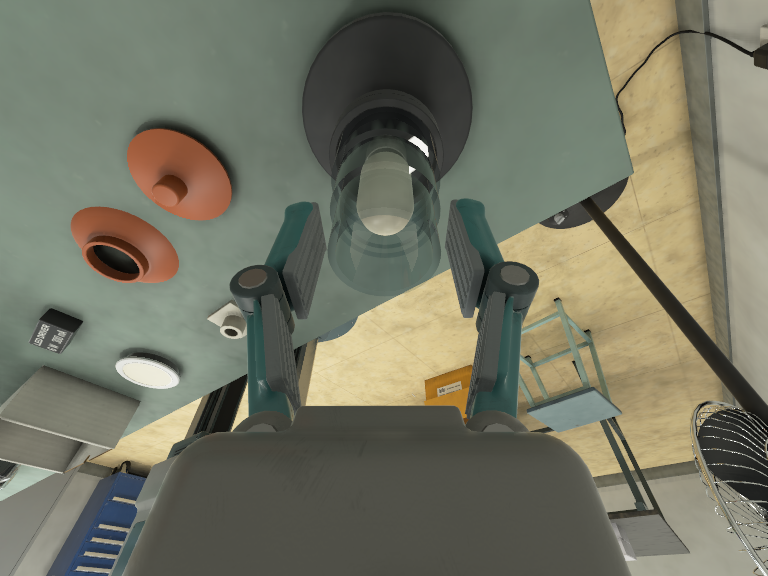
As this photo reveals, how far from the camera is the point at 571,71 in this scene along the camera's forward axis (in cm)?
22.4

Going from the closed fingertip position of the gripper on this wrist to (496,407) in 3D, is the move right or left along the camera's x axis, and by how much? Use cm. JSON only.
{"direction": "right", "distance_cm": 2.7}

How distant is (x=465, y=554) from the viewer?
43 mm

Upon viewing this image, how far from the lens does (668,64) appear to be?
904mm

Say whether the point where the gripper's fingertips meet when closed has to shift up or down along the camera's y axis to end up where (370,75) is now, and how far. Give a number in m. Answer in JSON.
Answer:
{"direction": "up", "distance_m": 0.114}

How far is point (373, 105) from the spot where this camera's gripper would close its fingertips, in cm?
8.3

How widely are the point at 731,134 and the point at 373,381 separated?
1.891 m

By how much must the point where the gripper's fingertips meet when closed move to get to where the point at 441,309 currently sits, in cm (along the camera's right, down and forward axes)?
(28.4, 12.5, 149.0)

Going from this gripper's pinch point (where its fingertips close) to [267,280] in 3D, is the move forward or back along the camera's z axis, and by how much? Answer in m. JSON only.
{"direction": "back", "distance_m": 0.034}

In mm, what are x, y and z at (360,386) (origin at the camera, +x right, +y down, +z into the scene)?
(-155, 651, 2171)

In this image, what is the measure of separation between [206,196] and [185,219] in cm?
5.4

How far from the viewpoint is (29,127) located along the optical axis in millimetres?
255

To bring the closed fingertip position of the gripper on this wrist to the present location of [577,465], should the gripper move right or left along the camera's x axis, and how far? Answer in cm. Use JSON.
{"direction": "right", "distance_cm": 3.0}

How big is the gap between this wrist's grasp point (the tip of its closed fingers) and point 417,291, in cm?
141.3

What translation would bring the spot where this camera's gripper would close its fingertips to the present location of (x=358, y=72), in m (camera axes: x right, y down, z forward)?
(-0.016, -0.116, 0.071)

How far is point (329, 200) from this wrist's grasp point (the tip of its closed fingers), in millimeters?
179

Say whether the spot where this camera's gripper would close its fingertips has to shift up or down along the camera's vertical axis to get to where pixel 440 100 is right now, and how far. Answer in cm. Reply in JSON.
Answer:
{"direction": "up", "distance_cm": 10.5}

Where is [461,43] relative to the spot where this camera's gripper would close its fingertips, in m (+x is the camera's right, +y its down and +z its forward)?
(0.050, -0.141, 0.079)

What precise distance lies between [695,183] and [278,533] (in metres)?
1.605

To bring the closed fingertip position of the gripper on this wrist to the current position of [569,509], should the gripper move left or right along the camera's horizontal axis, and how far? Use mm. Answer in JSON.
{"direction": "right", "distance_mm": 26}
